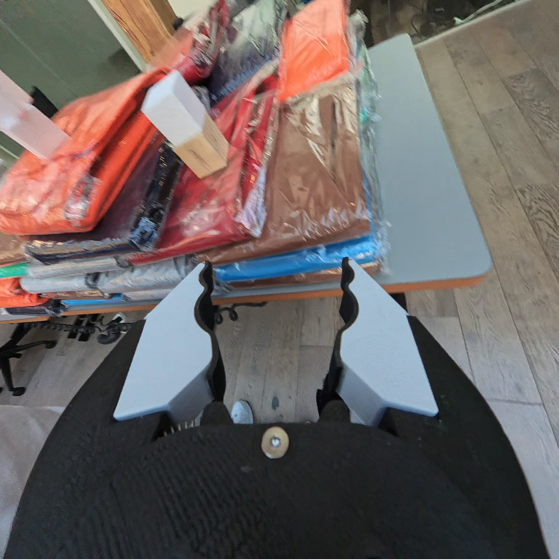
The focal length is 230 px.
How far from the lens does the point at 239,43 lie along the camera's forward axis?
0.500 metres

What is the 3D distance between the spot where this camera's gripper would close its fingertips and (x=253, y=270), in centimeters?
22.3

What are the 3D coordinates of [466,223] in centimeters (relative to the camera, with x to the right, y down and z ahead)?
(27.4, -8.2, 34.3)

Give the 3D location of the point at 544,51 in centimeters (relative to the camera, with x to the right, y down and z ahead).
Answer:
(156.2, -134.2, 138.0)

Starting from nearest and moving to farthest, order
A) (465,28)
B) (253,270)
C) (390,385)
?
(390,385)
(253,270)
(465,28)

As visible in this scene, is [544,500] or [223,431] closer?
[223,431]

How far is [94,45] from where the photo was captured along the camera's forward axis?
7.013 feet

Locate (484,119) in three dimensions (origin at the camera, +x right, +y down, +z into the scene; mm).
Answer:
(1162, -906, 1329)

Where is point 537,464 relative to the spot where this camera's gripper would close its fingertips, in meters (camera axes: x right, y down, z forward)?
(0.763, 0.561, 0.540)

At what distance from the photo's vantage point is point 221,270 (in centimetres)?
39.5

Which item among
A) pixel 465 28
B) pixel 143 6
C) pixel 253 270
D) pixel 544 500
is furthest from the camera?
pixel 465 28

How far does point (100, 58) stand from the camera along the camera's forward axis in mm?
2223

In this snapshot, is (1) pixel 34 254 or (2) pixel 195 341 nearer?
(2) pixel 195 341

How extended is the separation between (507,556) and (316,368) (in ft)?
3.608

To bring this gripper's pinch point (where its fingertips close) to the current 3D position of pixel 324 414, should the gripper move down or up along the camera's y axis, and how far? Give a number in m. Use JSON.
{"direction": "down", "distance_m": 0.047}

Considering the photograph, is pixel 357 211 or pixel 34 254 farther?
pixel 34 254

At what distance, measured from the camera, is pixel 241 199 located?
301 millimetres

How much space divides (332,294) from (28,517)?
15.16 inches

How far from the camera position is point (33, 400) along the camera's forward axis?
5.919ft

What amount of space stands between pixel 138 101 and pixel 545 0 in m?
2.808

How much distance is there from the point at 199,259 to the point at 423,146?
45.5 cm

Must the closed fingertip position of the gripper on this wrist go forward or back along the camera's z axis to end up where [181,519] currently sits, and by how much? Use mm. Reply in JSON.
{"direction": "back", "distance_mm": 113}

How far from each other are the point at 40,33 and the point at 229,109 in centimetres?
328.2

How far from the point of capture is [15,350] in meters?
1.955

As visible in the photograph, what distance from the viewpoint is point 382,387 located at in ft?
0.213

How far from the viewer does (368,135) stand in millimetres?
449
